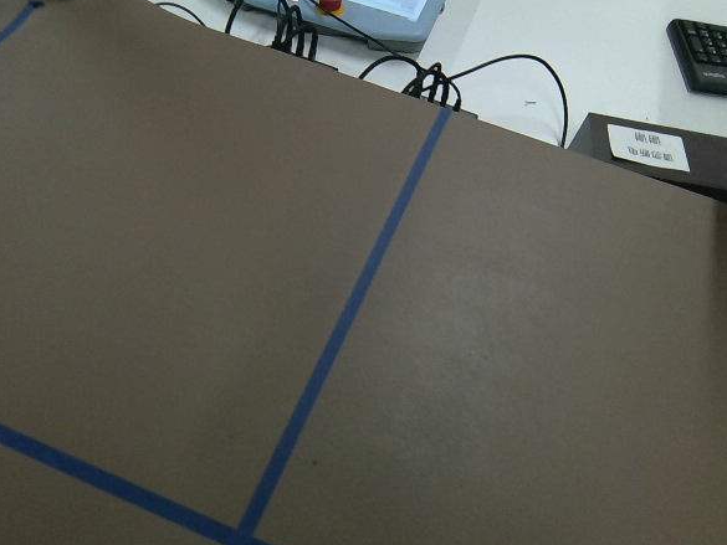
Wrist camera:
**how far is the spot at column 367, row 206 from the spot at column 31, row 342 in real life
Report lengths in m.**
0.256

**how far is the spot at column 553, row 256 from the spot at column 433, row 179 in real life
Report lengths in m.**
0.116

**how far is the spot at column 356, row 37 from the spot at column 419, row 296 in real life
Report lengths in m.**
0.415

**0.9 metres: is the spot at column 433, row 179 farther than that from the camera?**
No.

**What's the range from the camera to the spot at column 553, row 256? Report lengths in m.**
0.456

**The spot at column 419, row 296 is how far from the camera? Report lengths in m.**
0.422

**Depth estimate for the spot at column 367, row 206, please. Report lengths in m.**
0.461

